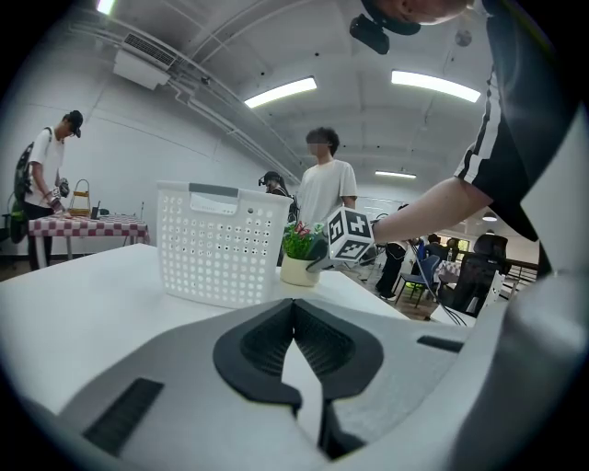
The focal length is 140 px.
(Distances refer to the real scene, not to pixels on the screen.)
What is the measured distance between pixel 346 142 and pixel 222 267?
4.629 m

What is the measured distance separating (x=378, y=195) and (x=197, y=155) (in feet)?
17.314

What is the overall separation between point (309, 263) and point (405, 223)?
0.249 meters

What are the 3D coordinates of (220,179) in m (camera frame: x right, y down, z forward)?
(-1.691, -1.222, 2.897)

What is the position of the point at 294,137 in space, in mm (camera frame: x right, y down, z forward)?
(18, -2923, 3788)

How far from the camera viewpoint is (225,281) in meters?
0.210

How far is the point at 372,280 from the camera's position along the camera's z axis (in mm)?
2554

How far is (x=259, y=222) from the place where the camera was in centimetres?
20.5

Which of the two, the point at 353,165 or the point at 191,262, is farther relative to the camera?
the point at 353,165

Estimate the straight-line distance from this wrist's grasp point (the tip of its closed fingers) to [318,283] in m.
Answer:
0.338

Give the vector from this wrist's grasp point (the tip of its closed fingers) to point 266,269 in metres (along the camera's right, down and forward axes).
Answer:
(-0.052, 0.006, 0.109)

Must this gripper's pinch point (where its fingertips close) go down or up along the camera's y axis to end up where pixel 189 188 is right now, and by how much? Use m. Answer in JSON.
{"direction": "up", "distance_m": 0.119}

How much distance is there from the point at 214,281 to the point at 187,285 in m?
0.056

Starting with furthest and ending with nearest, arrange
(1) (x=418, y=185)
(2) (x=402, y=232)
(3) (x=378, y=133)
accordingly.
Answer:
(1) (x=418, y=185), (3) (x=378, y=133), (2) (x=402, y=232)

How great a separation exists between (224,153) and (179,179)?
122.4cm

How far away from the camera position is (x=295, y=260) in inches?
14.81

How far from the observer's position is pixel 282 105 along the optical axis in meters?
2.483

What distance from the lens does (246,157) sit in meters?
3.402

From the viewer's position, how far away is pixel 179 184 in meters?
0.170

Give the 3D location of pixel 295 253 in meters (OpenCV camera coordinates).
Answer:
(0.007, 0.060, 0.392)

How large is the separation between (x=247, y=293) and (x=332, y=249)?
175mm

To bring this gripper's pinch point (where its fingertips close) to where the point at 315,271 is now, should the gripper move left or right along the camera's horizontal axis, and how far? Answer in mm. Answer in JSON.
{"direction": "right", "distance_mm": 51}

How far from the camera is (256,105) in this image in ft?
5.602

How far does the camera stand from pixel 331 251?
0.861ft

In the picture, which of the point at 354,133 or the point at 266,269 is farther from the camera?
the point at 354,133

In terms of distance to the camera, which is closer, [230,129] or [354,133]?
[230,129]

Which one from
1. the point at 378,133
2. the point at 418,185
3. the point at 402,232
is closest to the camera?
the point at 402,232
